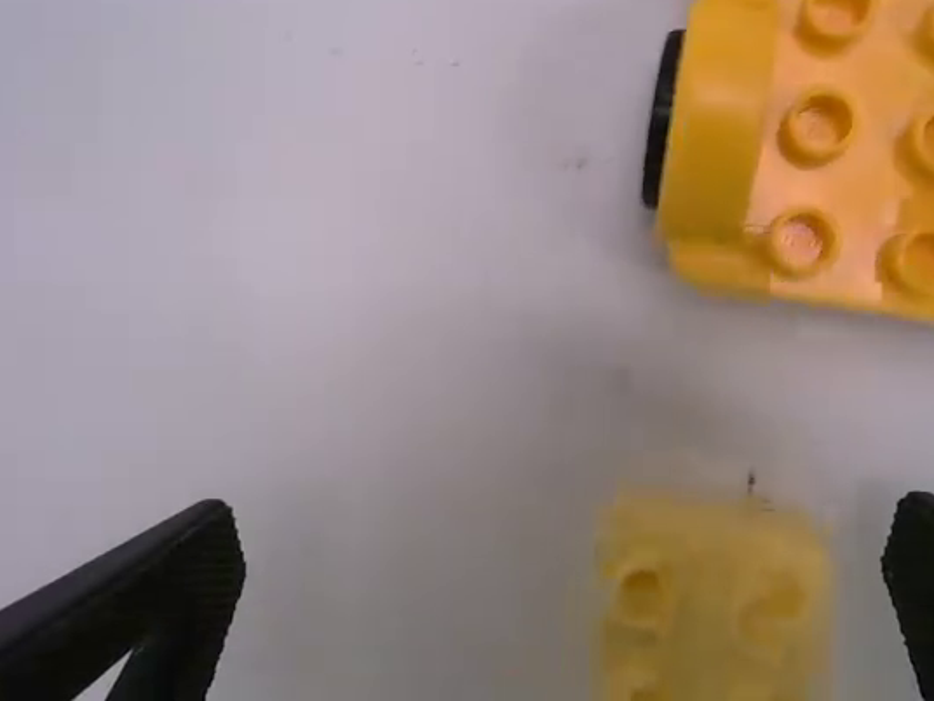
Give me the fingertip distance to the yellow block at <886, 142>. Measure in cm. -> Estimated at 6.9 centimeters.
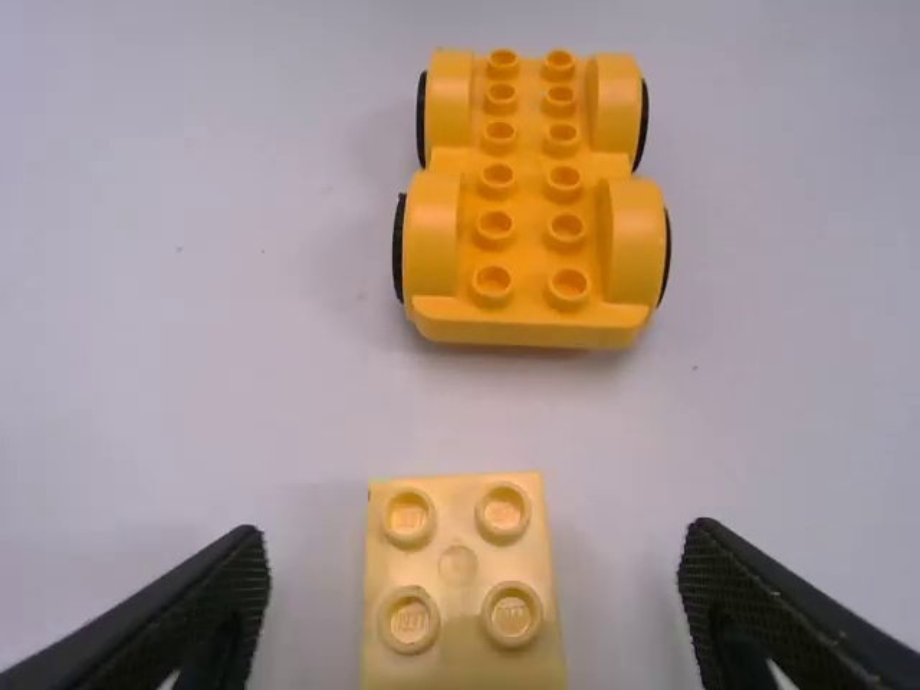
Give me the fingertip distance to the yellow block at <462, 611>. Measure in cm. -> Estimated at 0.9 centimeters.
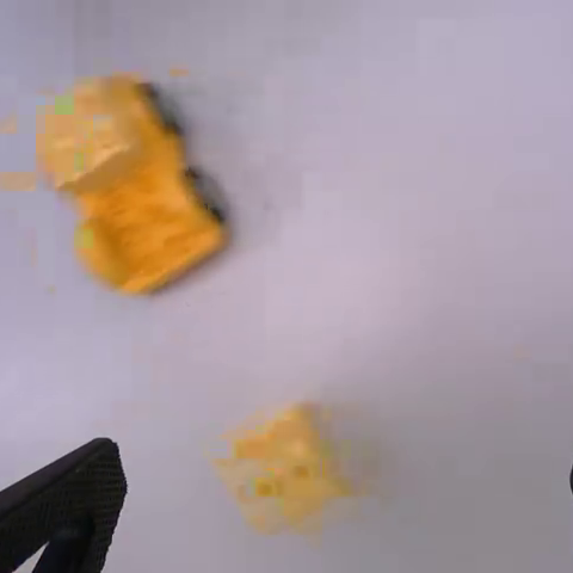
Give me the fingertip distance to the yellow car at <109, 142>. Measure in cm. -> Estimated at 17.0 centimeters.
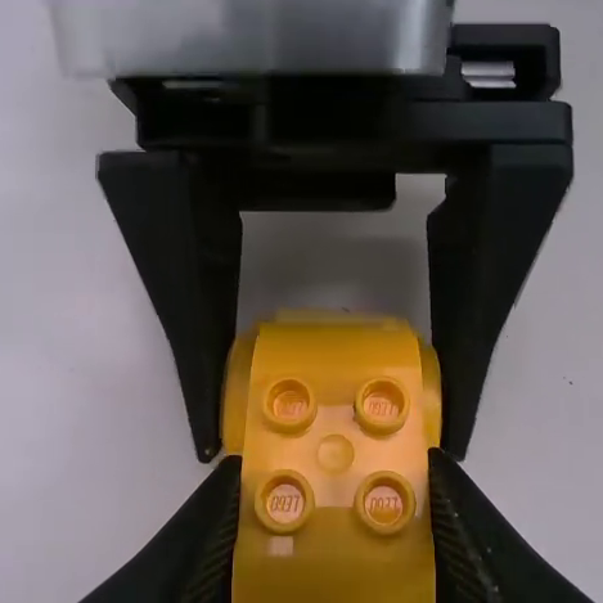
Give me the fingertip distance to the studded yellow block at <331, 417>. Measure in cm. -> Estimated at 1.5 centimeters.
